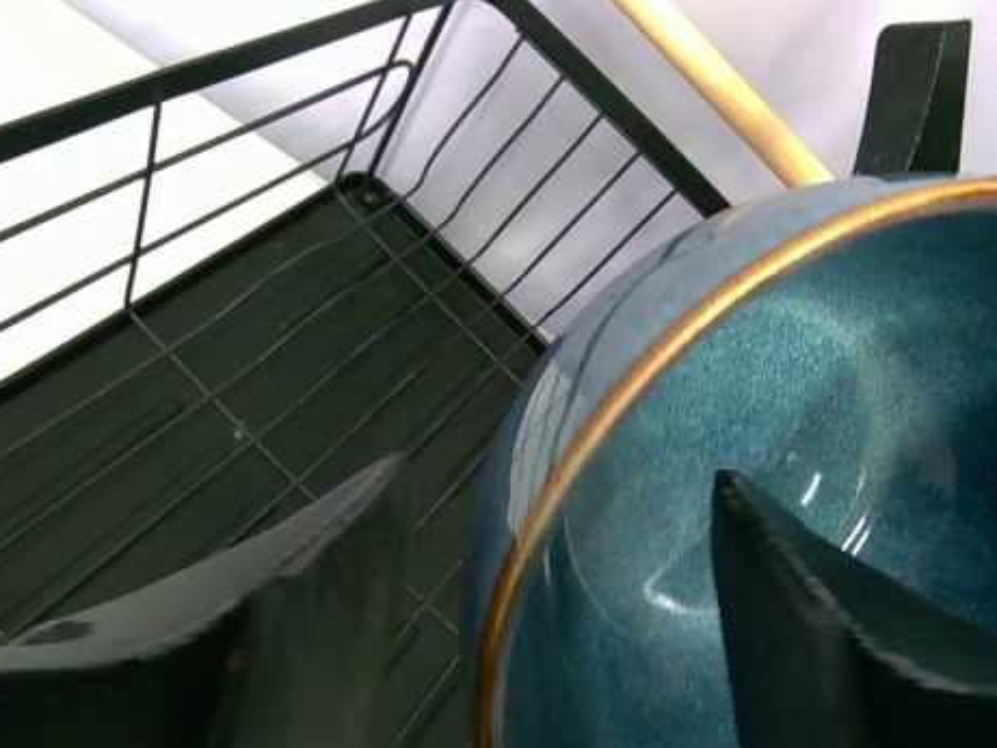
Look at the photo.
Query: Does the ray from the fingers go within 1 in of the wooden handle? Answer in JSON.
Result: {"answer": false}
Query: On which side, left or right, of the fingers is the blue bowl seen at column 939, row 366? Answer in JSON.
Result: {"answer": "right"}
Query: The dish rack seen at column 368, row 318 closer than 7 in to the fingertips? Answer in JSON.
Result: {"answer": false}
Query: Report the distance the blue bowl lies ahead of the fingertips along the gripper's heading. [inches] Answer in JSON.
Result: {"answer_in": 1.0}
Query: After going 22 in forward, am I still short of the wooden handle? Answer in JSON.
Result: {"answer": false}
